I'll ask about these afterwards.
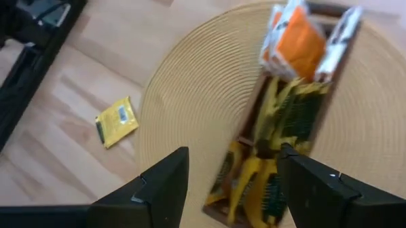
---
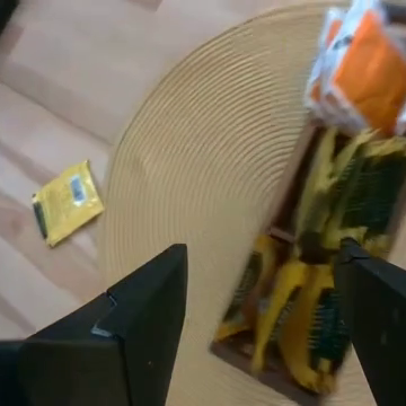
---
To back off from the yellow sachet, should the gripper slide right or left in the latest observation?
Right.

